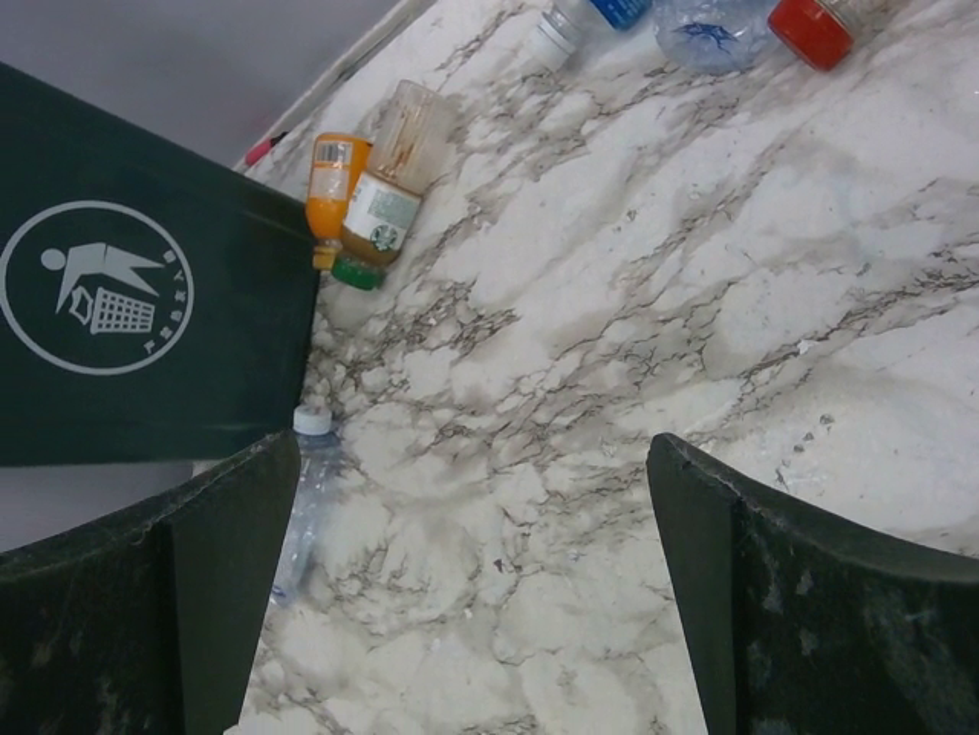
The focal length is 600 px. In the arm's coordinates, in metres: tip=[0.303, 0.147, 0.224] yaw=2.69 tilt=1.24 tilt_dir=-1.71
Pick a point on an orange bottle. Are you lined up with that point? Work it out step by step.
Orange bottle: pixel (341, 156)
Going straight down, the gripper lands at: (768, 485)
Error right in the image ≈ -0.297 m
Error up in the image ≈ 0.294 m
Image right, in the arm's axes = (cos(yaw), sin(yaw)) = (cos(2.69), sin(2.69)) = (-0.900, 0.436)
Image up, in the arm's axes = (-sin(yaw), cos(yaw)) = (-0.436, -0.900)
Move = error right × image right + error up × image up = -0.297 × (-0.900, 0.436) + 0.294 × (-0.436, -0.900) = (0.139, -0.394) m
New position = tip + move = (0.303, 0.147) + (0.139, -0.394) = (0.442, -0.247) m
Distance to move = √(0.139² + (-0.394)²) = 0.418 m
Lined up (within 0.02 m)? 0.418 ≥ 0.02, so no
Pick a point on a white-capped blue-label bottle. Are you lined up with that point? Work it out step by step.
White-capped blue-label bottle: pixel (566, 37)
Going straight down, the gripper lands at: (768, 485)
Error right in the image ≈ -0.075 m
Error up in the image ≈ 0.290 m
Image right, in the arm's axes = (cos(yaw), sin(yaw)) = (cos(2.69), sin(2.69)) = (-0.900, 0.436)
Image up, in the arm's axes = (-sin(yaw), cos(yaw)) = (-0.436, -0.900)
Move = error right × image right + error up × image up = -0.075 × (-0.900, 0.436) + 0.290 × (-0.436, -0.900) = (-0.059, -0.294) m
New position = tip + move = (0.303, 0.147) + (-0.059, -0.294) = (0.244, -0.147) m
Distance to move = √((-0.059)² + (-0.294)²) = 0.300 m
Lined up (within 0.02 m)? 0.300 ≥ 0.02, so no
